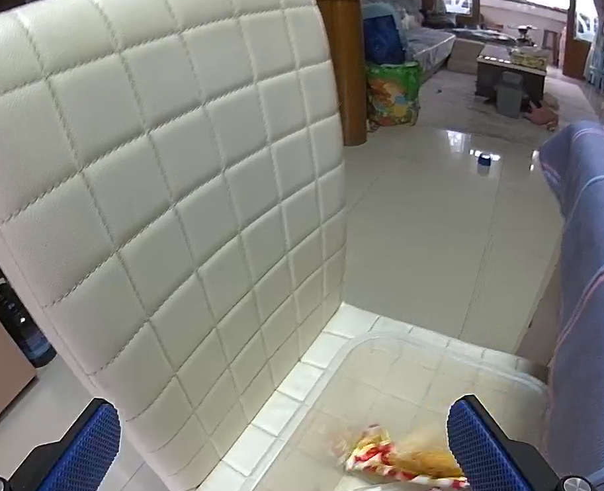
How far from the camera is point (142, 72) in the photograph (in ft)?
0.843

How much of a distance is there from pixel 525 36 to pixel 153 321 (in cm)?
486.5

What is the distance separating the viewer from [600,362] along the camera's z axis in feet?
0.649

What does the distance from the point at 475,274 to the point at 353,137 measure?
3.948ft

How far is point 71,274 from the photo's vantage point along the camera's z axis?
22.4 centimetres

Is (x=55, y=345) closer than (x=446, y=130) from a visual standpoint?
Yes

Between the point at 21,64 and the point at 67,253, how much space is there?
12.1cm

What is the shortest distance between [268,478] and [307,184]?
300 mm

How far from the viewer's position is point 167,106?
0.281 m

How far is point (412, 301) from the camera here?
1.282 m

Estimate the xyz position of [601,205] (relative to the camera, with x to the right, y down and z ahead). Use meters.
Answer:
(0.283, -0.047, 0.310)

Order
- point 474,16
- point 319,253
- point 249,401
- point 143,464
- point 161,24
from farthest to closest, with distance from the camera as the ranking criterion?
1. point 474,16
2. point 143,464
3. point 319,253
4. point 249,401
5. point 161,24

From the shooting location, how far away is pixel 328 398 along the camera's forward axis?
35.1 cm

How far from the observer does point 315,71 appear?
409mm

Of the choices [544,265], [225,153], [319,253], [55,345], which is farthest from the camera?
[544,265]

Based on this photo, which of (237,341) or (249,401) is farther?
(249,401)

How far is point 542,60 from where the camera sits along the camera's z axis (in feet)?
8.652

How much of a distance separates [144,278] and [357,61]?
2.096 metres

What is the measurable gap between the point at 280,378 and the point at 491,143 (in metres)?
2.319

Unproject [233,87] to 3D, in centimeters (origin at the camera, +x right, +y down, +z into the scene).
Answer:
(-5.7, -13.8, 33.2)

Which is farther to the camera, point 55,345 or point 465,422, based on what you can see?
point 55,345

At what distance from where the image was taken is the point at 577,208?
1.207 ft

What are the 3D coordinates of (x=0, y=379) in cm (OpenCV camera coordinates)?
(-92.9, 38.5, 95.4)
